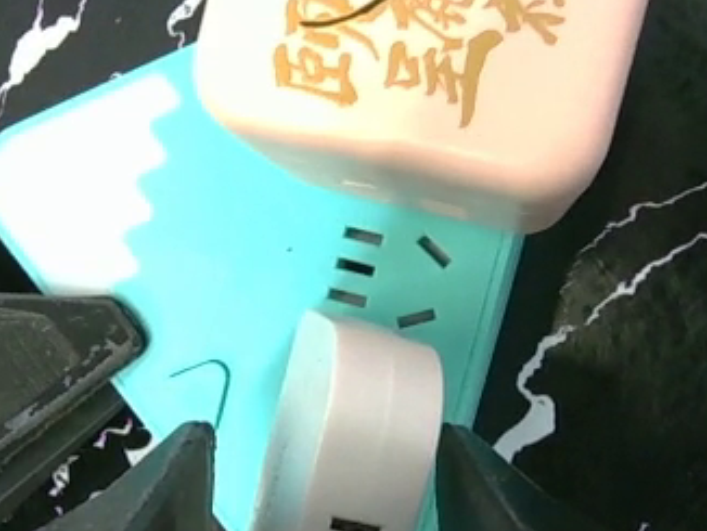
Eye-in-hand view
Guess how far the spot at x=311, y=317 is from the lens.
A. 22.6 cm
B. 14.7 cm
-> B
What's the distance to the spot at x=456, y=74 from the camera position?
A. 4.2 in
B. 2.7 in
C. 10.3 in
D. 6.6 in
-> A
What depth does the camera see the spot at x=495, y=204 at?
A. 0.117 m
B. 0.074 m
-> A
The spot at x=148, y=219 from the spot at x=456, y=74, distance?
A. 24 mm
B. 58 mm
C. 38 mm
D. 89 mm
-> D
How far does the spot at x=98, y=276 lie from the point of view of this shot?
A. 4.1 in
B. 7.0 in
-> B
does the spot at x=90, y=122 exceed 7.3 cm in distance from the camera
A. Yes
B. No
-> A
